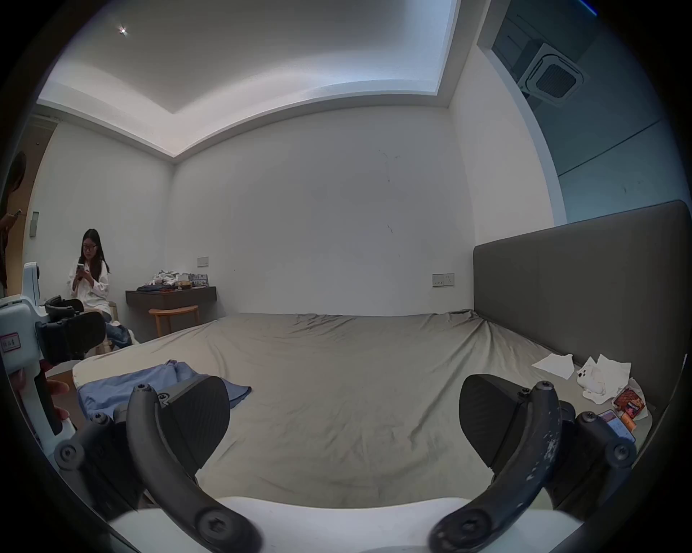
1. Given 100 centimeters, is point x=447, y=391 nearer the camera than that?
yes
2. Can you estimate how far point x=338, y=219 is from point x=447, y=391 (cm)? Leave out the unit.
134.1
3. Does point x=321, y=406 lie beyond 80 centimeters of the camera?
no
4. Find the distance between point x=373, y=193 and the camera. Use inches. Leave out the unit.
58.1
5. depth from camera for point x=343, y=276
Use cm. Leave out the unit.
153.3
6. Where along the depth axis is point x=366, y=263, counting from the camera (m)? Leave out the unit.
1.504
